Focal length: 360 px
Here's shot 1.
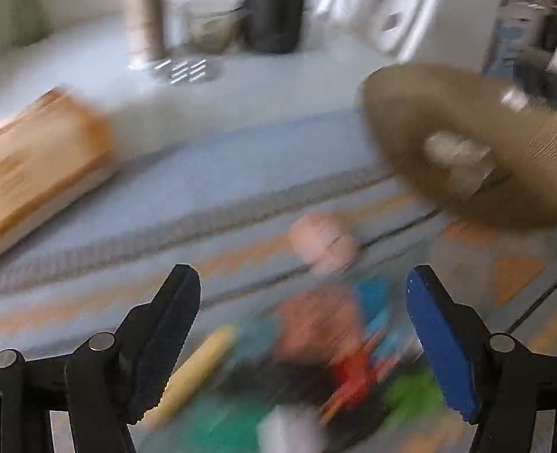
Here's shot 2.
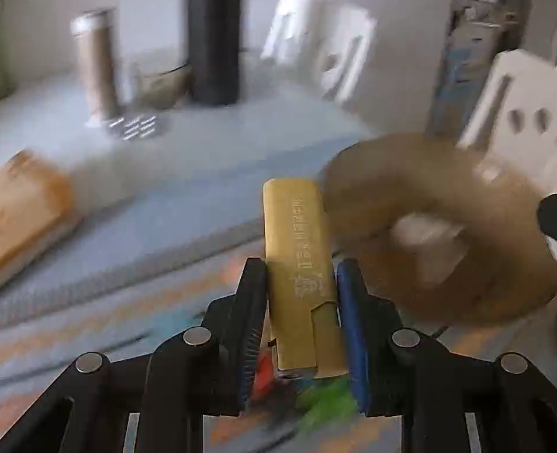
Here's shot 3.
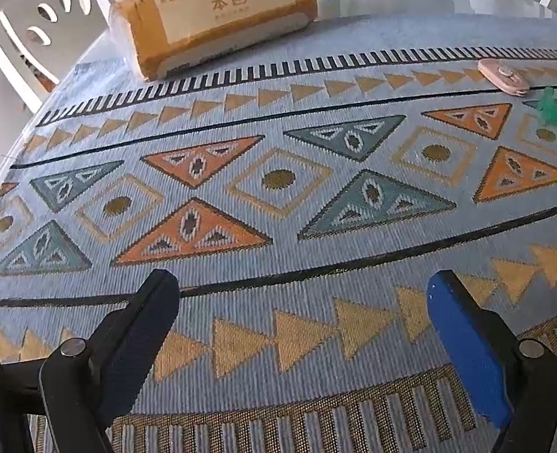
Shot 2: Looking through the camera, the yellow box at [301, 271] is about 12 cm away.
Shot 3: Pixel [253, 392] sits 13 cm from the camera.
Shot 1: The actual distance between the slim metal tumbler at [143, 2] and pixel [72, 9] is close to 43 cm.
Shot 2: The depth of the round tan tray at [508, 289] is 31 cm.
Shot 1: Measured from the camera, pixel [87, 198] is 31 cm away.
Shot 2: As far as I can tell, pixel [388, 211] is 41 cm from the camera.
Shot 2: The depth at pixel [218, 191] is 43 cm.
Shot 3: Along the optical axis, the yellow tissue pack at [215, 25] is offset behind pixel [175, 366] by 14 cm.
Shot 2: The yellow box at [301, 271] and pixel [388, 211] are 31 cm apart.
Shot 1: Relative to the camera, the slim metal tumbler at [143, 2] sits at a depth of 42 cm.
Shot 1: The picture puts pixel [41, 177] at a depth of 25 cm.
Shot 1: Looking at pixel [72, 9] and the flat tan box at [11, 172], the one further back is pixel [72, 9].
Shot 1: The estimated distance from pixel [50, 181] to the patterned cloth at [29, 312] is 11 cm.
